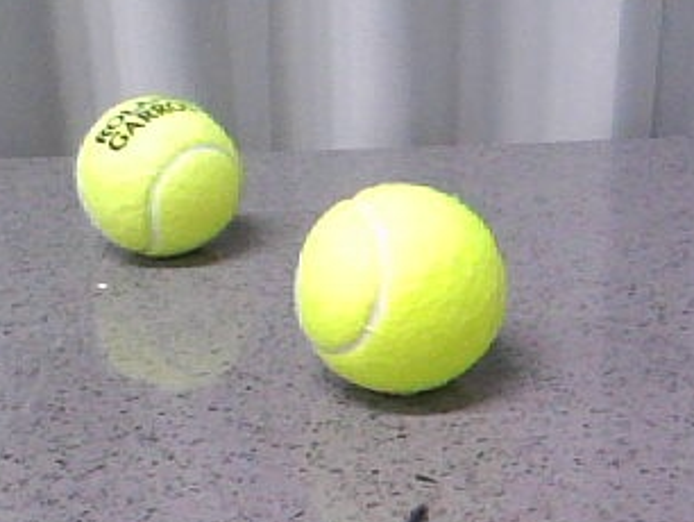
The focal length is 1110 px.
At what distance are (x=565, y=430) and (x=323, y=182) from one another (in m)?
0.280

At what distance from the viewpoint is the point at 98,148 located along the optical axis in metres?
0.442

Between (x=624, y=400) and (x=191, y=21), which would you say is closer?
(x=624, y=400)

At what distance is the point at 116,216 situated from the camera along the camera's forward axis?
44.1cm

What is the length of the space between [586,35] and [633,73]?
0.037 meters

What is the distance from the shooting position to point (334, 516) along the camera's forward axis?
10.99 inches

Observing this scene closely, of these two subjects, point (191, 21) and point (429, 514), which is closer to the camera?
point (429, 514)

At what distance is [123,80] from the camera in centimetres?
63.0

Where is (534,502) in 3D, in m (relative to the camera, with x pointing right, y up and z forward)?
(0.048, -0.062, 0.281)

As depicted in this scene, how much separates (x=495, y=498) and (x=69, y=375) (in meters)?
0.154

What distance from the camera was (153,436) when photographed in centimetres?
32.3

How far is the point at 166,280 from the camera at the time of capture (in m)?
0.442

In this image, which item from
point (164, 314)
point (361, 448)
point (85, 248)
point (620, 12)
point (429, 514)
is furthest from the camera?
point (620, 12)

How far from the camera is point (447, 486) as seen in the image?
28.9cm

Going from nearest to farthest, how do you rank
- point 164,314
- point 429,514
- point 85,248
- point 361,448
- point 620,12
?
point 429,514 → point 361,448 → point 164,314 → point 85,248 → point 620,12

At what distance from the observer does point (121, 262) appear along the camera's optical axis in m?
0.464

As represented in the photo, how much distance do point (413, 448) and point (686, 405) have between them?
86 millimetres

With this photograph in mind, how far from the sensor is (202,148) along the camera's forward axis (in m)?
0.443

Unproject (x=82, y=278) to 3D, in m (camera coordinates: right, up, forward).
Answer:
(-0.105, -0.007, 0.450)

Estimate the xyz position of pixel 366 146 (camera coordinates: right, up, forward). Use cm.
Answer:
(1.1, 6.6, 64.3)

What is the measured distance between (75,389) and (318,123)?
0.317 metres

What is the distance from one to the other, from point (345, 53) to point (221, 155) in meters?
0.196
